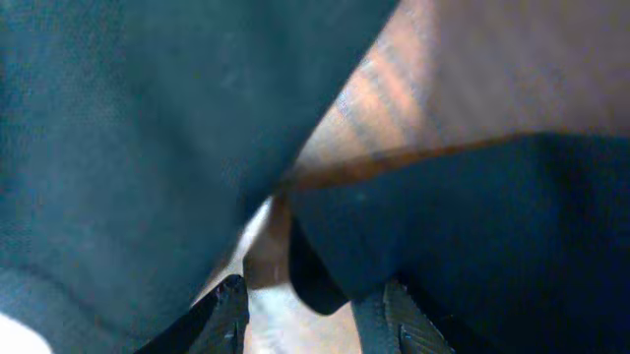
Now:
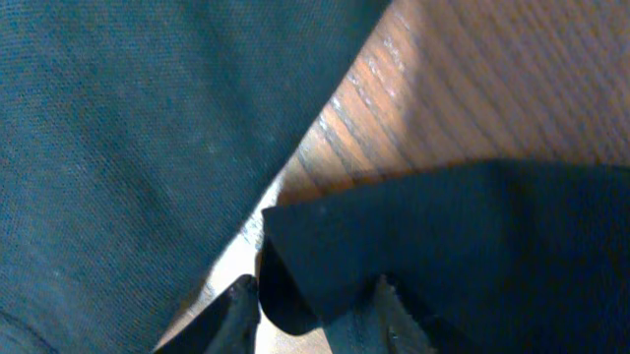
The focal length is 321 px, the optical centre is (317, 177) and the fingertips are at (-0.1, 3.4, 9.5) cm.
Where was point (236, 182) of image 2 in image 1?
[277, 129]
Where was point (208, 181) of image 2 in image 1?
[246, 128]
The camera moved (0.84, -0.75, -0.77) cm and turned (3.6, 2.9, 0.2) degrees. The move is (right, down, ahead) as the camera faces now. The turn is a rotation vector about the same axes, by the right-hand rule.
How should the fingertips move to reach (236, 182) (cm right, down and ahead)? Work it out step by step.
Match in image 1: (277, 129)
Lens distortion: small
With the camera's turn undone = (277, 129) rotated by (-3.6, -2.9, -0.2) degrees = (261, 149)
Shift in y = 149 - 182 = -33 px
Pixels from centre = 149 - 177 = -28 px
Depth = (focal length × move down - pixels from centre × move ahead) / shift = (321 × (-0.75) - (-28) × (-0.77)) / (-33) = (-240.75 - 21.56) / (-33) = -262.31 / (-33) = 7.9 cm
Right of the camera = (x - centre x) × depth / focal length = (236 - 317) × 7.9 / 321 = -2.0 cm
Down from the camera = (y - centre y) × depth / focal length = (182 - 177) × 7.9 / 321 = 0.1 cm
From the fingertips = (right, down, depth) - fingertips = (-2.0, 0.1, 7.9) - (-0.1, 3.4, 9.5) = (-1.9, -3.3, -1.6) cm
Between the fingers? no
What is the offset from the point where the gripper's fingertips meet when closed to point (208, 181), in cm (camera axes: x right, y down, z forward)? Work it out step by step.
Match in image 1: (246, 128)
Lens distortion: small
With the camera's turn undone = (246, 128) rotated by (-3.6, -2.9, -0.2) degrees = (229, 148)
Shift in y = 148 - 181 = -33 px
Pixels from centre = 148 - 177 = -29 px
Depth = (focal length × move down - pixels from centre × move ahead) / shift = (321 × (-0.75) - (-29) × (-0.77)) / (-33) = (-240.75 - 22.33) / (-33) = -263.08 / (-33) = 8.0 cm
Right of the camera = (x - centre x) × depth / focal length = (208 - 317) × 8.0 / 321 = -2.7 cm
Down from the camera = (y - centre y) × depth / focal length = (181 - 177) × 8.0 / 321 = 0.1 cm
From the fingertips = (right, down, depth) - fingertips = (-2.7, 0.1, 8.0) - (-0.1, 3.4, 9.5) = (-2.6, -3.3, -1.5) cm
Between the fingers? no
